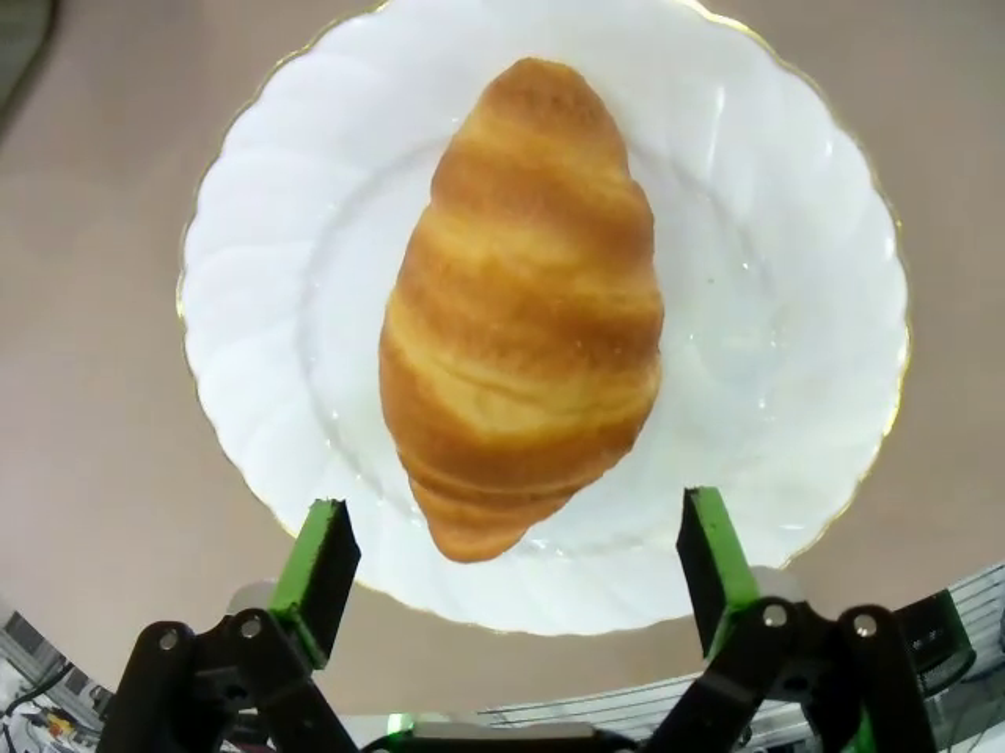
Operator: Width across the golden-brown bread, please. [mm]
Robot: approximately 62 millimetres
